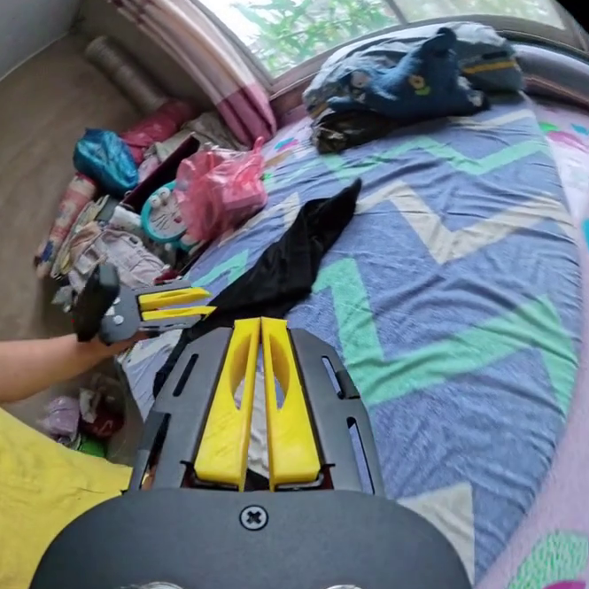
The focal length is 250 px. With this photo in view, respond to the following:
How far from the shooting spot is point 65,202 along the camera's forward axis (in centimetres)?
121.5

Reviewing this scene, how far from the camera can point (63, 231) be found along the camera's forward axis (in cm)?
120.4

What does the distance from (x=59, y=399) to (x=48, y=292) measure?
94.2cm

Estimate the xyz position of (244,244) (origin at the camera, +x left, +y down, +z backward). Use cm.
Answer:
(15.7, -16.2, -77.7)

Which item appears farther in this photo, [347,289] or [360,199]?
[360,199]

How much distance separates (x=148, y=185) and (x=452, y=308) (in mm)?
1301

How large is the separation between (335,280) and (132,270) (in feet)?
2.885

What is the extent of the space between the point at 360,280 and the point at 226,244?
550mm

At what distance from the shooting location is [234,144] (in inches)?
74.19

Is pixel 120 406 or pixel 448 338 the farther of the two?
pixel 120 406

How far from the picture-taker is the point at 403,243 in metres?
0.464

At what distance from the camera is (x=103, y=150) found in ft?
4.215

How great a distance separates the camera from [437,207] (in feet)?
1.551

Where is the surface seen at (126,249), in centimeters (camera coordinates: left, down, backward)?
(73.7, -22.2, -94.2)

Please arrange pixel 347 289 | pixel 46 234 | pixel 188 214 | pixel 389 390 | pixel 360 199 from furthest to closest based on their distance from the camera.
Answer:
pixel 46 234 > pixel 188 214 > pixel 360 199 > pixel 347 289 > pixel 389 390

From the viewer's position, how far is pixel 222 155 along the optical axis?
877 millimetres

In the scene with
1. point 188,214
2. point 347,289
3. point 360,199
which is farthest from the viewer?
point 188,214

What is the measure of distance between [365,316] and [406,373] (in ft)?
0.388

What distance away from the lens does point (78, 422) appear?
138.1 cm

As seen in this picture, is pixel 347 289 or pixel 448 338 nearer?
pixel 448 338

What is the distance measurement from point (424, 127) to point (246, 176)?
64.2cm

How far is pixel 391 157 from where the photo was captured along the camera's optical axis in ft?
2.181

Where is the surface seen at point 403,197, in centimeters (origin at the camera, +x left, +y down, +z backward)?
(-25.7, -22.7, -54.1)
